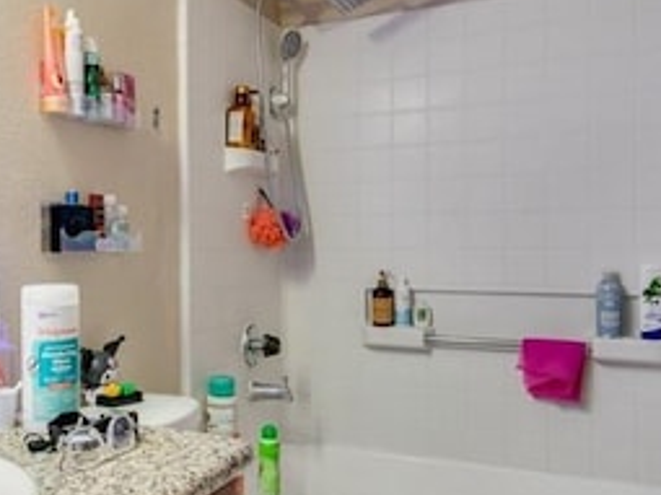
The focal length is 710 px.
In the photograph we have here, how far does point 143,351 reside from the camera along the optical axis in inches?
69.7

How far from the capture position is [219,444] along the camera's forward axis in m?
0.97

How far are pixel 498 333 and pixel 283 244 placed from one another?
2.52ft

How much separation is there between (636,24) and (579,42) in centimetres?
16

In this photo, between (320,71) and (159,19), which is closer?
(159,19)

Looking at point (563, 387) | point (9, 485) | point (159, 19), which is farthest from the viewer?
point (563, 387)

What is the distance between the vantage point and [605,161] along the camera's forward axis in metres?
2.42

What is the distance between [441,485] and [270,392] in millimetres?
665

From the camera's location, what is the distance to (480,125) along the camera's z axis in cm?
252

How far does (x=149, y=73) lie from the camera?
1.81m

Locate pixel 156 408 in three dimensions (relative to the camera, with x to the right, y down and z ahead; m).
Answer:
(-0.36, 0.33, 1.40)

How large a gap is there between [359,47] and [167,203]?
3.58 ft

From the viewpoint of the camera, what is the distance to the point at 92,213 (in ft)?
4.86

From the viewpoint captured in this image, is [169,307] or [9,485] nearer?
[9,485]

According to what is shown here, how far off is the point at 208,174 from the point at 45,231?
76 cm

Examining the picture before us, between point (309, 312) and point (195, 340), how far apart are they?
76cm

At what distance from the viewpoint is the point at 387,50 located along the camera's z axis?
2605 mm

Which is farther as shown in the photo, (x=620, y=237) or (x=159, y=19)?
(x=620, y=237)

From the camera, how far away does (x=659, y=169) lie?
238 cm

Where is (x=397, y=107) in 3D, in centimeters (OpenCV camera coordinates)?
(21, -50, 261)

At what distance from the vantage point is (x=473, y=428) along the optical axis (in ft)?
8.25

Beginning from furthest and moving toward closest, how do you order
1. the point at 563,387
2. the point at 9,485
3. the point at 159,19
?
the point at 563,387
the point at 159,19
the point at 9,485

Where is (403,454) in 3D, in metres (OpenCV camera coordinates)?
(0.22, 0.72, 2.56)
